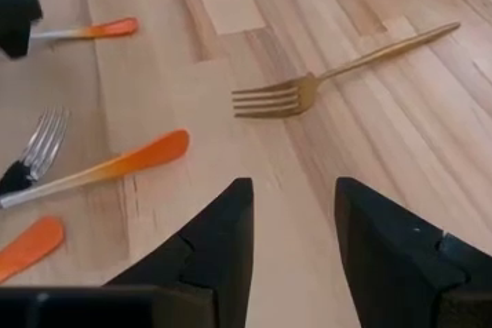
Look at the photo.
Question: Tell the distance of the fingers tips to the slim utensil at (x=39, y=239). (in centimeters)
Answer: My estimate: 19.1 cm.

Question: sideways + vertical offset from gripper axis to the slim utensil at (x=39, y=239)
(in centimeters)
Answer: You'd move 13.0 cm to the left and 9.1 cm down.

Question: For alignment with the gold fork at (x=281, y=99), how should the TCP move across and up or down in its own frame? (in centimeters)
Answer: To line the gripper up with the gold fork at (x=281, y=99) in its own frame, it should move 0.5 cm to the right and 4.1 cm down.

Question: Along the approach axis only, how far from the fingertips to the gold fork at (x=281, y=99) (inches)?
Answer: That'd be 7.7 in.

